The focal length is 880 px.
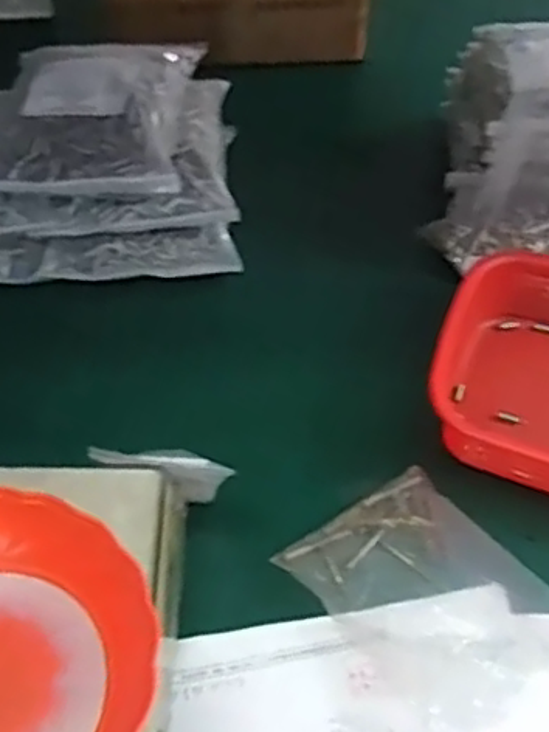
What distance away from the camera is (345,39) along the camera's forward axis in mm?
988

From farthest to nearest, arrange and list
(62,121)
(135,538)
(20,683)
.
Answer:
(62,121) > (135,538) > (20,683)

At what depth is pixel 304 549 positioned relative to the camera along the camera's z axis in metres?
0.661

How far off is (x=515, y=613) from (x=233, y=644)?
0.204 meters

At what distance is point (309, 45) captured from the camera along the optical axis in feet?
3.245

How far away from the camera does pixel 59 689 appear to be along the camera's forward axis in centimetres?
48.9

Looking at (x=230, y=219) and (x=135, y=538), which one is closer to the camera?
(x=135, y=538)

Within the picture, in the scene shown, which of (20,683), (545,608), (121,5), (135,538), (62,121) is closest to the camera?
(20,683)

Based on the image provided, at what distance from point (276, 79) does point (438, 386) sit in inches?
19.16

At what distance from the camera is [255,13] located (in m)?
0.950

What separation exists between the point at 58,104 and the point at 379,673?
0.534 m

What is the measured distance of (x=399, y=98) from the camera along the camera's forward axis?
1044mm

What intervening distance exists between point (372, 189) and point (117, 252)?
362 mm

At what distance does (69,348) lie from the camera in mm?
843

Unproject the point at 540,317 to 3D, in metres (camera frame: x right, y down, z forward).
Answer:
(0.236, -0.043, 0.786)

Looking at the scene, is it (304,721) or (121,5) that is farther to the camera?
(121,5)

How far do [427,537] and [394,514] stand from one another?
0.101 feet

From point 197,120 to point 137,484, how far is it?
39.8 centimetres

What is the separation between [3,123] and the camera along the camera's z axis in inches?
30.81

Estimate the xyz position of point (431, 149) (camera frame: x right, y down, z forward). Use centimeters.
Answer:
(17.9, -24.5, 101.1)

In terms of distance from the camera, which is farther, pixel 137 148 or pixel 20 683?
pixel 137 148

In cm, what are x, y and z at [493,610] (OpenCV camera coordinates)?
(15.8, 17.7, 62.6)

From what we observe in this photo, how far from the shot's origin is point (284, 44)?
0.986 meters
